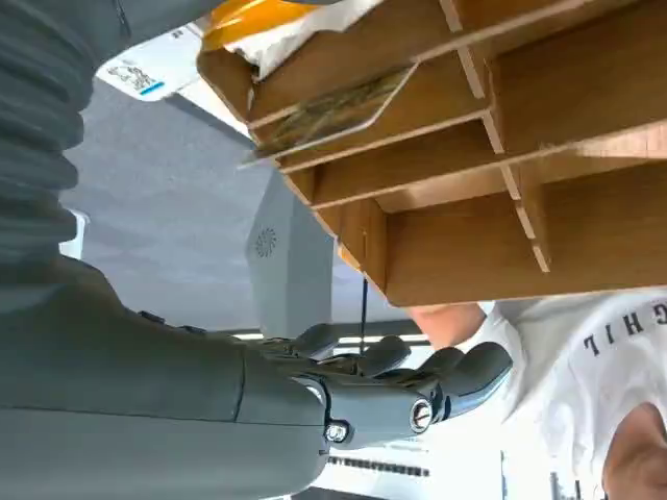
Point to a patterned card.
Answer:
(335, 107)

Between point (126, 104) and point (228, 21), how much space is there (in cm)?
167.4

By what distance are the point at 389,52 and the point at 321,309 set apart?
4.062ft

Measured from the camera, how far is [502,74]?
0.185 metres

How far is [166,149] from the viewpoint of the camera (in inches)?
76.72

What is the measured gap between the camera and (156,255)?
351.4cm

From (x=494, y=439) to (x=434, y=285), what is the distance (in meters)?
0.558

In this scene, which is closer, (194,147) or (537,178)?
(537,178)

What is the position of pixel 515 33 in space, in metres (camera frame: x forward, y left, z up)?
(0.177, -0.074, 0.088)

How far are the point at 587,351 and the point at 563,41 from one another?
642 mm

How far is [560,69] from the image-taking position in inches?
6.68

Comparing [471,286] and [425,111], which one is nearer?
[425,111]

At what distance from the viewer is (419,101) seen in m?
0.178

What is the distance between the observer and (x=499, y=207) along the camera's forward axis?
248 millimetres

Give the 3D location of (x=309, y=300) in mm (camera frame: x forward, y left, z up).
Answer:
(1337, 69, -148)

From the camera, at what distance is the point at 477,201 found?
0.258 m

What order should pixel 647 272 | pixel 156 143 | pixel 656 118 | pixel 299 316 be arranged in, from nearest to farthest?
pixel 656 118
pixel 647 272
pixel 299 316
pixel 156 143

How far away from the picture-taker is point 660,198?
200mm
